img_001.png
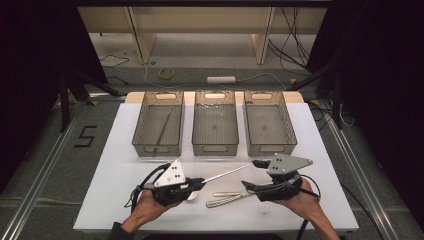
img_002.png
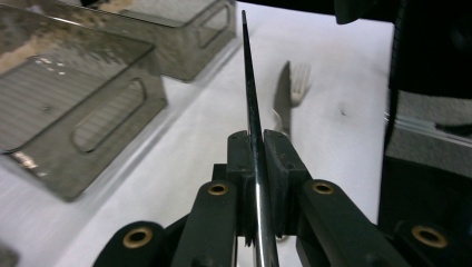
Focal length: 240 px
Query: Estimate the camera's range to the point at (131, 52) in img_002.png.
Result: ~26.4cm
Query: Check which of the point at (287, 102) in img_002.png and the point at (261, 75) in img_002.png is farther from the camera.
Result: The point at (261, 75) in img_002.png
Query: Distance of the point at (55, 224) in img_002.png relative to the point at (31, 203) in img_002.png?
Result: ~3.6cm
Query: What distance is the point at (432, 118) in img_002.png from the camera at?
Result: ~114.9cm
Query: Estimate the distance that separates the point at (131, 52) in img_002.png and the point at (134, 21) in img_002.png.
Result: ~5.1cm
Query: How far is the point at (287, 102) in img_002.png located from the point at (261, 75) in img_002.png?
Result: ~7.4cm
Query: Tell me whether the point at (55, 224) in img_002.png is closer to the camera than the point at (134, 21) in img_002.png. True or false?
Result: True
